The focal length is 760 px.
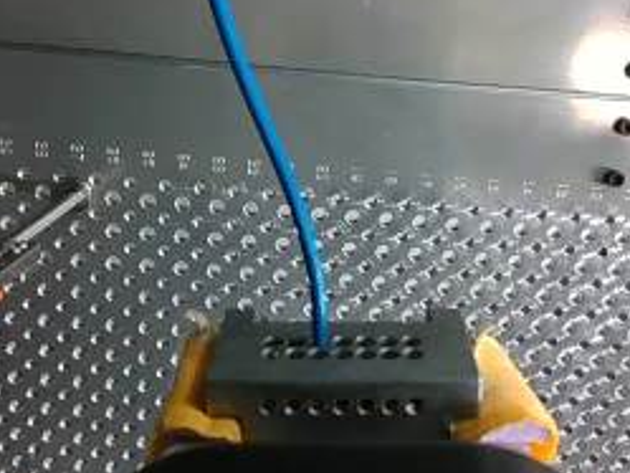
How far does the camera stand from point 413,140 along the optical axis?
43.4 cm

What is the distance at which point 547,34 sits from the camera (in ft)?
1.37

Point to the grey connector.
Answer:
[342, 362]

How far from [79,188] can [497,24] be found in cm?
25.1

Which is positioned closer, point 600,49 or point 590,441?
point 600,49

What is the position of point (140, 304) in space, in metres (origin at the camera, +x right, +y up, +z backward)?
(-0.106, -0.042, -0.464)

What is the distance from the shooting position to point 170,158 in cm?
43.8

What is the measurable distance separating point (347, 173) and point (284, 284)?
78mm

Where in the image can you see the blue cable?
[264,135]

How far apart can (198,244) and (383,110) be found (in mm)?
133

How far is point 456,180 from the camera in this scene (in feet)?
1.44

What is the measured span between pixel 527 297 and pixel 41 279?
293 mm

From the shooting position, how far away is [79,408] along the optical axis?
0.49 meters

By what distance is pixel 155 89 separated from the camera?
0.43m

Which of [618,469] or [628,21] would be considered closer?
[628,21]

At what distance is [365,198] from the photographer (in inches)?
17.48

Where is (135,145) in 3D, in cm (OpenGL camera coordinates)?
(-10.2, 5.2, -43.6)

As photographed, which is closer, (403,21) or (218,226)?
(403,21)

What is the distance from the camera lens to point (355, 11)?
1.359ft
